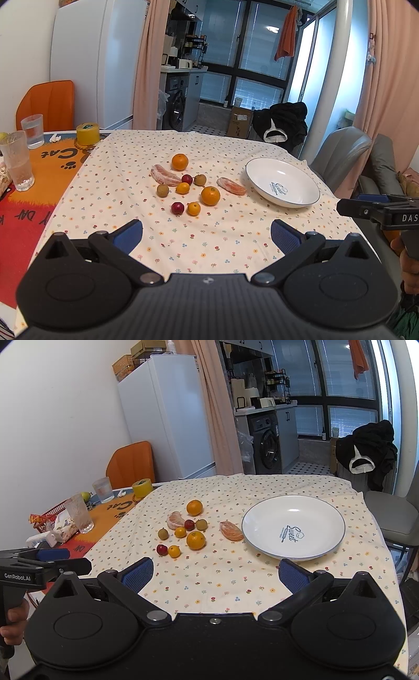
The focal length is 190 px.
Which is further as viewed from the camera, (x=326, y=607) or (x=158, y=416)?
(x=158, y=416)

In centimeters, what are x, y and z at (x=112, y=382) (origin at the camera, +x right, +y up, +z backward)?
(-82.7, 105.7, -115.3)

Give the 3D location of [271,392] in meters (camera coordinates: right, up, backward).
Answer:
(0.847, 1.817, -2.453)

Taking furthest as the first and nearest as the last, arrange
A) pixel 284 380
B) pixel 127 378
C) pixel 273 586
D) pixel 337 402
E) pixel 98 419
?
pixel 284 380, pixel 337 402, pixel 98 419, pixel 127 378, pixel 273 586

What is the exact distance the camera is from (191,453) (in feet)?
4.166

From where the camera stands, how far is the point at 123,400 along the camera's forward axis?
1218 mm

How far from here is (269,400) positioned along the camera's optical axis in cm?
184.0

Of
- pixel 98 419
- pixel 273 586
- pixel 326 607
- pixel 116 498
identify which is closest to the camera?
pixel 326 607

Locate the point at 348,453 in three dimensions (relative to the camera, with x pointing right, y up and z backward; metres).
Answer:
(0.836, 0.375, -0.986)

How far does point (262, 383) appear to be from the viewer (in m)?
2.394

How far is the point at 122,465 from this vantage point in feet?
4.387

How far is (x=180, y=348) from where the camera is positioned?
1070 mm

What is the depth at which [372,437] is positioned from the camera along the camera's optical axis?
834 millimetres

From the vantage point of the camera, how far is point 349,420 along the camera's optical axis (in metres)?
2.007

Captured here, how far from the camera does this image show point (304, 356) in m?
1.886

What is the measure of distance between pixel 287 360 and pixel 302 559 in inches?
122.50

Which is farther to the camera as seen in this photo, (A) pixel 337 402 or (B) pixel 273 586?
(A) pixel 337 402

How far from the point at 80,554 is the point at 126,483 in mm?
990

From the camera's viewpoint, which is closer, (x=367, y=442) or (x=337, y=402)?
(x=367, y=442)

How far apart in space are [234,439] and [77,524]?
4.076 ft

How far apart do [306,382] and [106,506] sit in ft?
9.528

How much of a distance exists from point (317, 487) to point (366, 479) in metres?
0.815

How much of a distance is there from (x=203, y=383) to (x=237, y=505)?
44.13 inches
